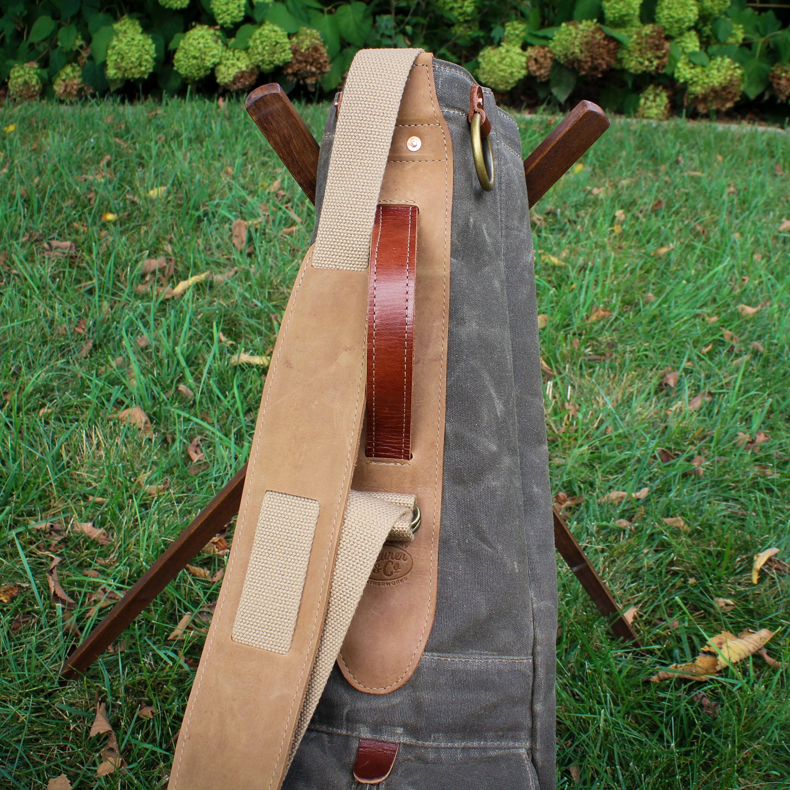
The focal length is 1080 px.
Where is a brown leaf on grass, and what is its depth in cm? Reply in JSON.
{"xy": [58, 587], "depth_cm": 116.7}
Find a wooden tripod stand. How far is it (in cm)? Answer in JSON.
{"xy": [227, 500], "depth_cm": 95.8}
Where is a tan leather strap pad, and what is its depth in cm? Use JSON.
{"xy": [414, 594], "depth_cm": 78.0}
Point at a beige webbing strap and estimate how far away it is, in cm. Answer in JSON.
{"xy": [352, 580], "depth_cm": 73.0}
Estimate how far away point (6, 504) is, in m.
1.239
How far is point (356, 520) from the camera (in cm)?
73.6
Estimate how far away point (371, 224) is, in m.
0.762
